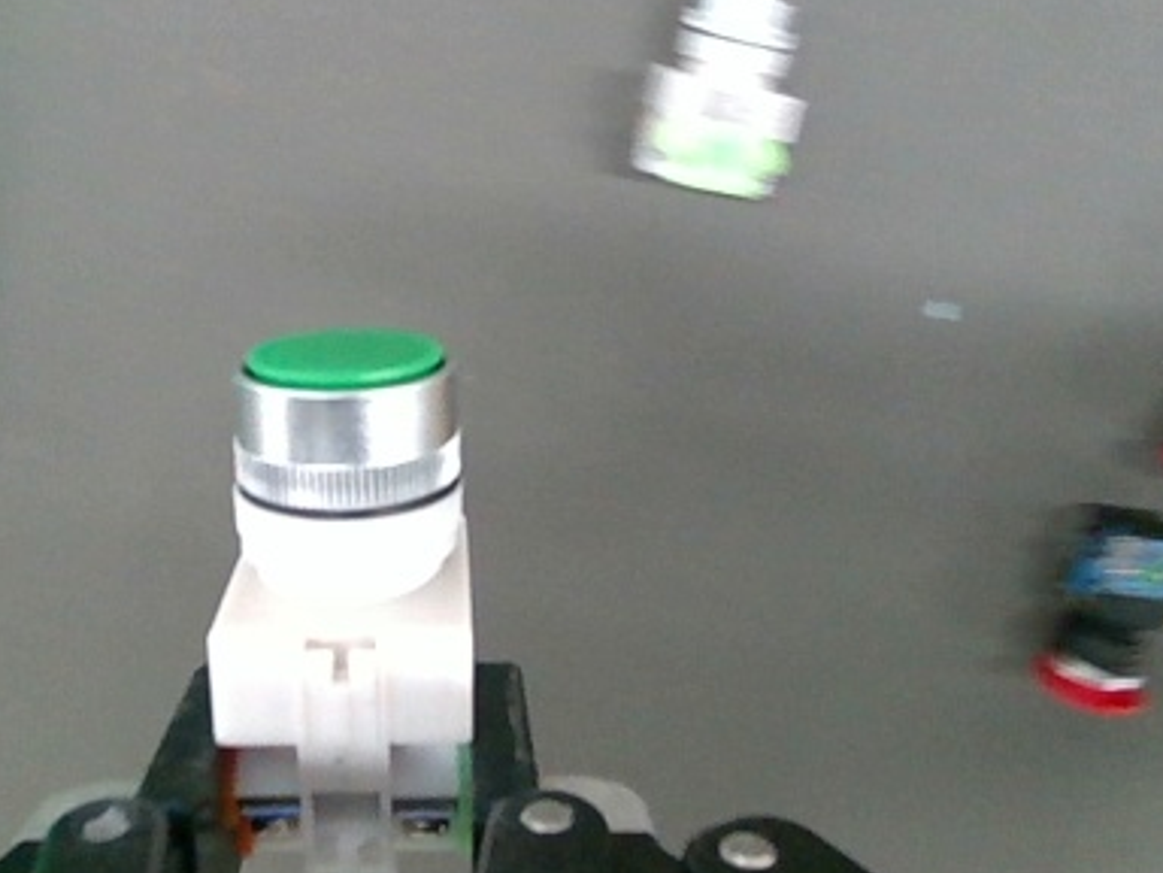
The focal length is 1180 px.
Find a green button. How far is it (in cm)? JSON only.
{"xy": [346, 359], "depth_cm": 14.5}
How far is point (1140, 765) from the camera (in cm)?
50.0
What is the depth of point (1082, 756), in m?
0.498
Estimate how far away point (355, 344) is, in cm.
15.1
